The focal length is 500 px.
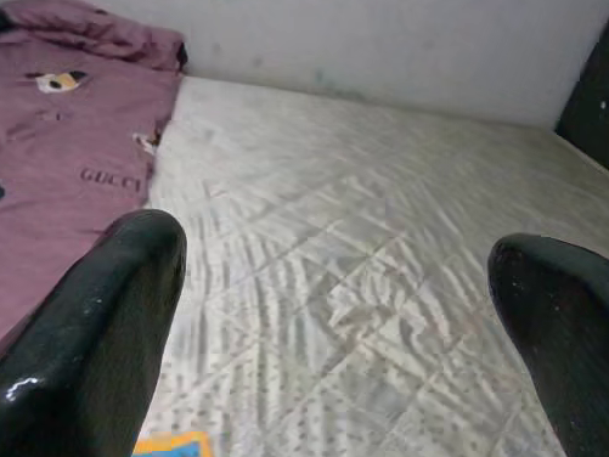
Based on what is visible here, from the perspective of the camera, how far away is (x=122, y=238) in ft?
0.28

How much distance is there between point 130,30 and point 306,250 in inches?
32.62

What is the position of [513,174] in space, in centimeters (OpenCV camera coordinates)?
(55.4, -14.3, 128.9)

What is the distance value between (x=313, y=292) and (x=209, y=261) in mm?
159

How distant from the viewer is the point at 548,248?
0.09 meters

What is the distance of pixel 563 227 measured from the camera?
108.9 centimetres

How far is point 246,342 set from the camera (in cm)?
62.1

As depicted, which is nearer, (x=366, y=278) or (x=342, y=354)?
(x=342, y=354)

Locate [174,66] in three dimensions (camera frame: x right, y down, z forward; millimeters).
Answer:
(-337, -420, 1266)

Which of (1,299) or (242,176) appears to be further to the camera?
(242,176)

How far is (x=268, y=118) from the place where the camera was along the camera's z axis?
124.4cm

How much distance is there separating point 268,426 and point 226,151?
648 millimetres

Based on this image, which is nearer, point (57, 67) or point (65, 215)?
point (65, 215)

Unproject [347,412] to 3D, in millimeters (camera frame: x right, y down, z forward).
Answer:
(48, 209, 563)

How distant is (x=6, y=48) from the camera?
3.817 feet

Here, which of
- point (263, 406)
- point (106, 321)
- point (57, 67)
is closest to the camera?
point (106, 321)

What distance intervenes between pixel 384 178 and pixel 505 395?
57.6cm

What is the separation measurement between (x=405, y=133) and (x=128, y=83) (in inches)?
29.02

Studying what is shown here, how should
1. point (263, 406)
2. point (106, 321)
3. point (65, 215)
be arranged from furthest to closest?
point (65, 215), point (263, 406), point (106, 321)

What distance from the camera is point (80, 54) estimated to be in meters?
1.22

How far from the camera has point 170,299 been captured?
0.10 meters

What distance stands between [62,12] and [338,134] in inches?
29.49

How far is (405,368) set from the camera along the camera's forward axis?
0.64 metres
